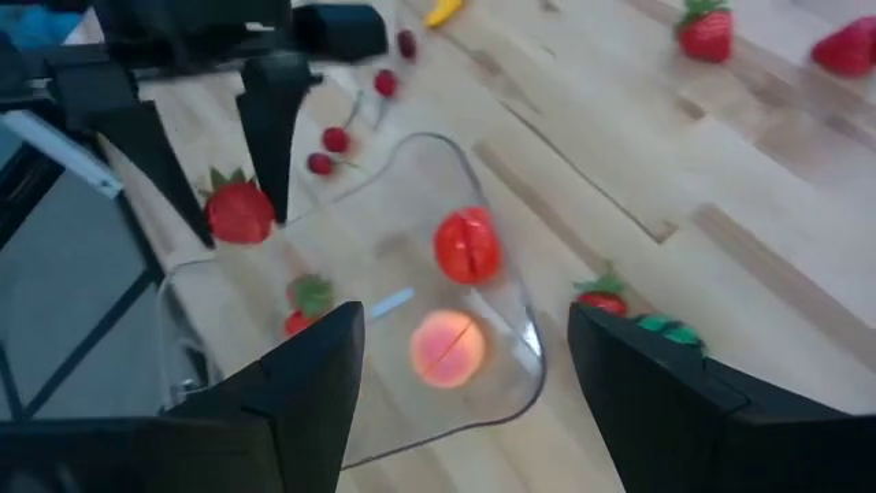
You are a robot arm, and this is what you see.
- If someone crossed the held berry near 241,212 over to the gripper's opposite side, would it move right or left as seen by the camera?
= right
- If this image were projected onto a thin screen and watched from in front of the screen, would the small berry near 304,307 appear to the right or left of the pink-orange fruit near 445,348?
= left
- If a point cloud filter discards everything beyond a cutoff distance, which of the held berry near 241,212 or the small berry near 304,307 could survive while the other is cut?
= the held berry
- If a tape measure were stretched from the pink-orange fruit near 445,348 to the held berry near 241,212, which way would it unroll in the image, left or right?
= left
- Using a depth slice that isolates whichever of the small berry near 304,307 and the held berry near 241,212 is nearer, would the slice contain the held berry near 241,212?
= yes
